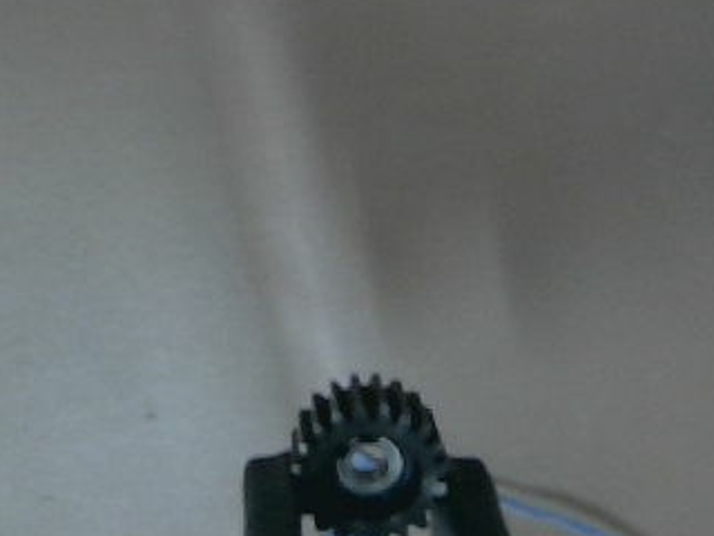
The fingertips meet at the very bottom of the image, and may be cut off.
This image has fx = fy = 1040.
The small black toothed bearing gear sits 17 mm from the gripper's fingertips.
